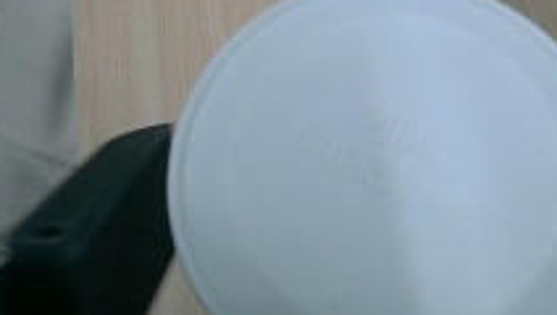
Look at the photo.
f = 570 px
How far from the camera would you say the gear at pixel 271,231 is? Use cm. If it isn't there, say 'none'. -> none
What is the distance between the camera and the round lid at pixel 392,192? Use cm. If it isn't there, say 'none'. -> 7.8 cm.
